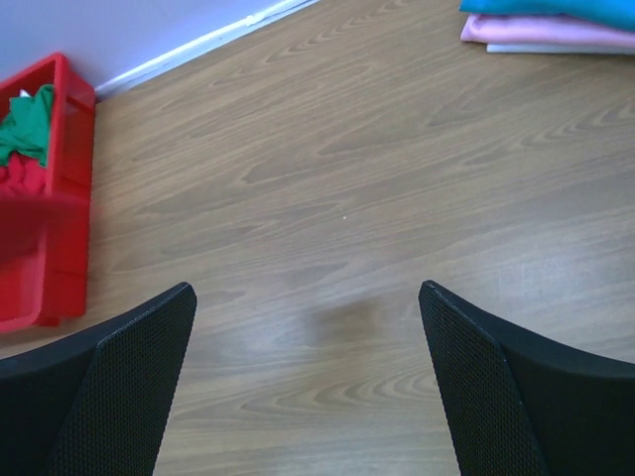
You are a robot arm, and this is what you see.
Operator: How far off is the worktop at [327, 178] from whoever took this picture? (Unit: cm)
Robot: Roughly 47.0 centimeters from the viewpoint.
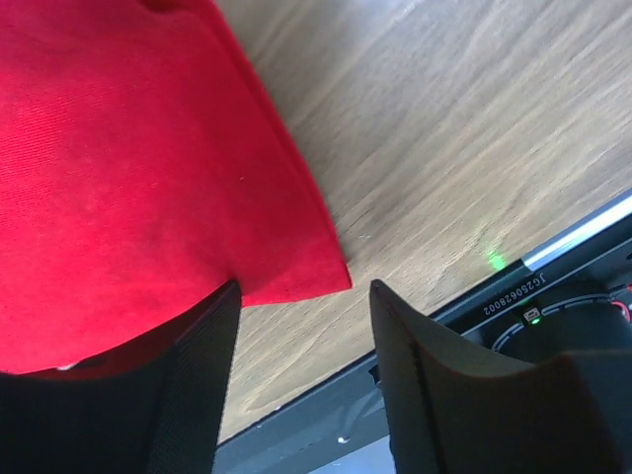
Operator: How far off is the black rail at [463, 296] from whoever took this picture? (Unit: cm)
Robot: Roughly 19.3 centimeters from the viewpoint.
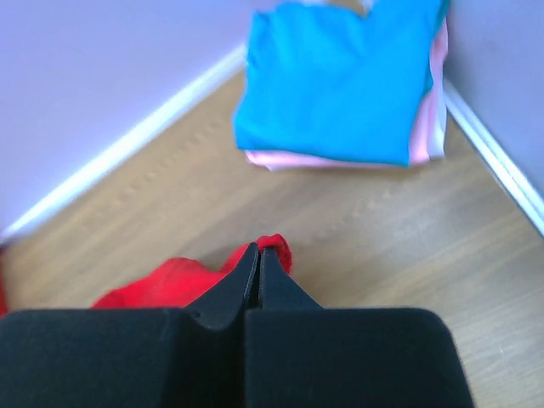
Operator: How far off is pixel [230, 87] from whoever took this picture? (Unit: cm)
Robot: Roughly 53.3 centimeters from the viewpoint.
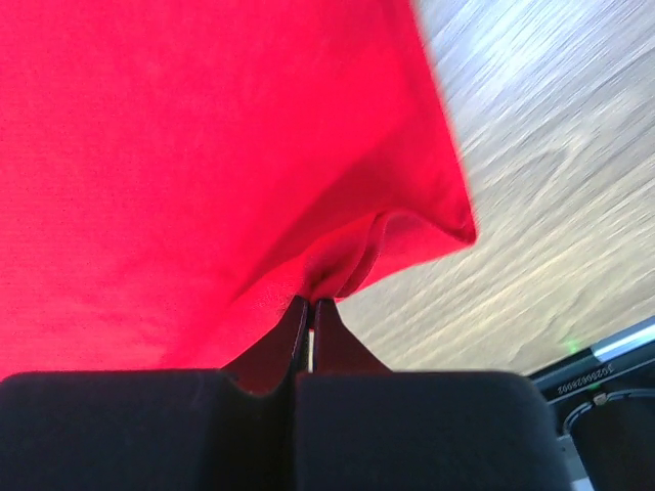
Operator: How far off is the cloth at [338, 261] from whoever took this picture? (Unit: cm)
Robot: Roughly 14.8 centimeters from the viewpoint.
